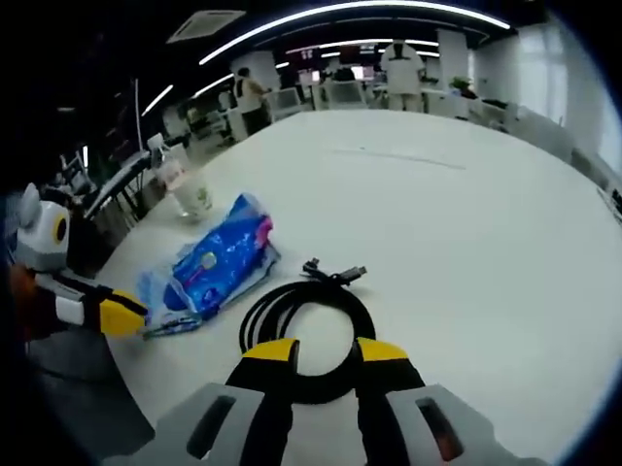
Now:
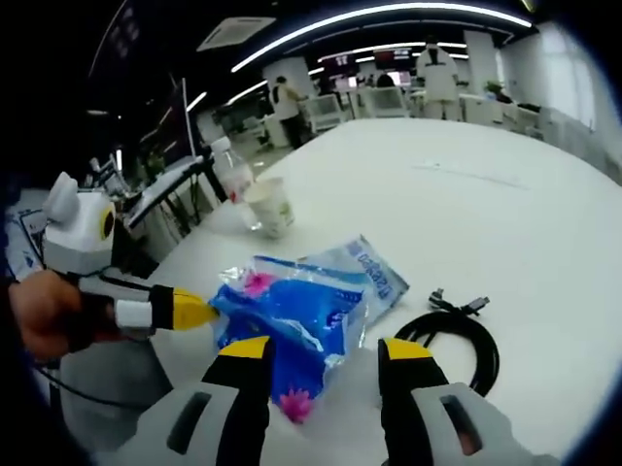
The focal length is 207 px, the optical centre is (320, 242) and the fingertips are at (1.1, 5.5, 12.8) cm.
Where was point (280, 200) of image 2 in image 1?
[197, 187]
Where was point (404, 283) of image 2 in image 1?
[276, 252]
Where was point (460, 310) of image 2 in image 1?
[333, 279]
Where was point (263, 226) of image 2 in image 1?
[189, 212]
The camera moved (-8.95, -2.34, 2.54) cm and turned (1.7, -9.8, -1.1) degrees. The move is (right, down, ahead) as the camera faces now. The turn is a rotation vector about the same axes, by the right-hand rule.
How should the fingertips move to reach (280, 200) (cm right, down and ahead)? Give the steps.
Match in image 1: (197, 187)
Lens distortion: too large to triangulate
Depth by eye ~ 29.5 cm
Right of the camera ~ -5.8 cm
Down from the camera ~ -6.1 cm
Offset = (right, down, depth) - fingertips = (-5.8, -6.1, 29.5) - (1.1, 5.5, 12.8) = (-6.9, -11.6, 16.7) cm
Is that point where the fingertips would close? no
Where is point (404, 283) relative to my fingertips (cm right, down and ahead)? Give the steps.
Match in image 1: (276, 252)
Lens distortion: too large to triangulate
Depth by eye ~ 18.4 cm
Right of the camera ~ 8.1 cm
Down from the camera ~ 4.0 cm
Offset = (right, down, depth) - fingertips = (8.1, 4.0, 18.4) - (1.1, 5.5, 12.8) = (7.0, -1.5, 5.6) cm
Is that point where the fingertips would close? no
